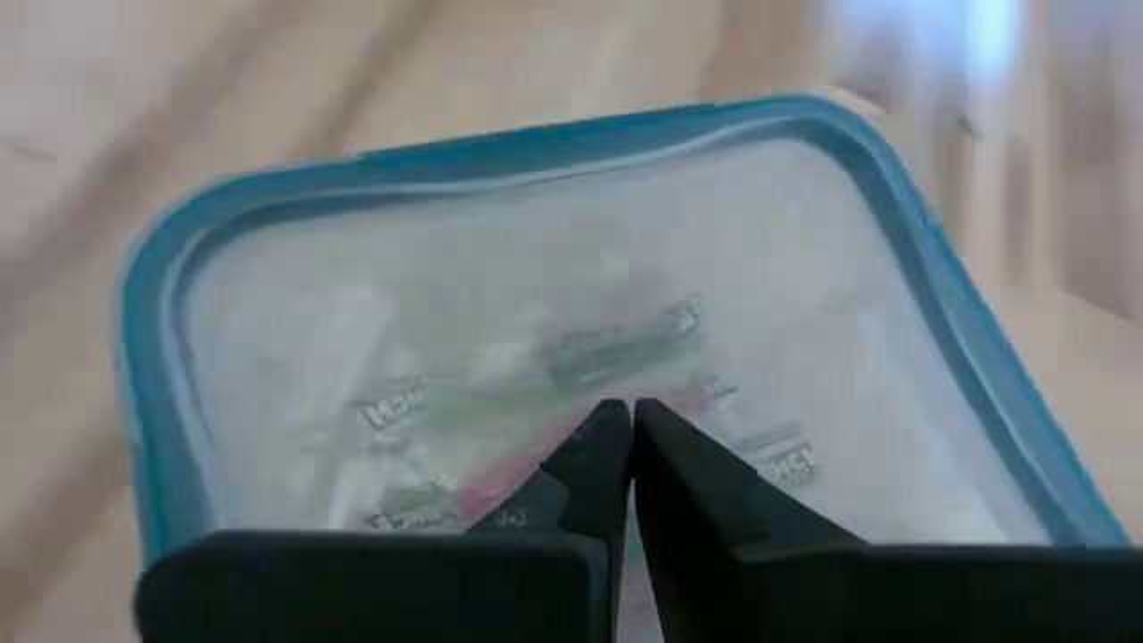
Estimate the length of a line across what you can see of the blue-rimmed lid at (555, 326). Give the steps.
True span ≈ 28.2 cm
Opposite edges: (120, 332), (993, 320)
Span in the image = sqrt((993 - 120)^2 + (332 - 320)^2) = 873 px
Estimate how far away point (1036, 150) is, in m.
0.250
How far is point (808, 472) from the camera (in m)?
0.179
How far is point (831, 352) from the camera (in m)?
0.195
